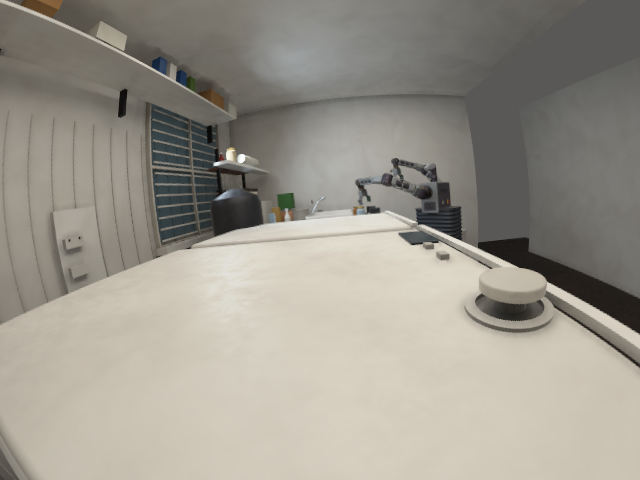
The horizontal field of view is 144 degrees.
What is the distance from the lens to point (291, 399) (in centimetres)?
20.7

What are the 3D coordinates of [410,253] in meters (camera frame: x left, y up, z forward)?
(-0.259, -0.039, 0.697)

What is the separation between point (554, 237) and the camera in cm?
280.0

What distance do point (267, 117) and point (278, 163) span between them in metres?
0.732

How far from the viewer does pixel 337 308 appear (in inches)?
15.92

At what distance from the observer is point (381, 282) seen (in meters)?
0.499

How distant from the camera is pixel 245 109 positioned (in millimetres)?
3217

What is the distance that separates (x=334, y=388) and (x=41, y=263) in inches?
65.67

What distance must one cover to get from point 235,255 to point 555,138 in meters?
4.419

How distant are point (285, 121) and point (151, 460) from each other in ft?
12.338

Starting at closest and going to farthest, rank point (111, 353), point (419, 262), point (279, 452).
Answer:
1. point (279, 452)
2. point (111, 353)
3. point (419, 262)

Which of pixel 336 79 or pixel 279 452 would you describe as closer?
pixel 279 452

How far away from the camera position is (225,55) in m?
1.747

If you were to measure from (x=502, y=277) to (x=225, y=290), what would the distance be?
1.771 ft

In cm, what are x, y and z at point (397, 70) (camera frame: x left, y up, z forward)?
(-88.6, 193.8, 236.4)

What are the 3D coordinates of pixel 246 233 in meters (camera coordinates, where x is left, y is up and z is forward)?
(0.493, 0.044, 1.655)

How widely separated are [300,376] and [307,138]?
3503 millimetres

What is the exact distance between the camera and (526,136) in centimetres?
312.8

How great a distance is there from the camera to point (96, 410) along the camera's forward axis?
0.495 feet

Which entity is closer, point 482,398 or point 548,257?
point 482,398

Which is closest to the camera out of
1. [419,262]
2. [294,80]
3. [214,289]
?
[214,289]

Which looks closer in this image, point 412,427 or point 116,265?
point 412,427

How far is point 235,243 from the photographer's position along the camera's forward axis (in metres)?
1.343
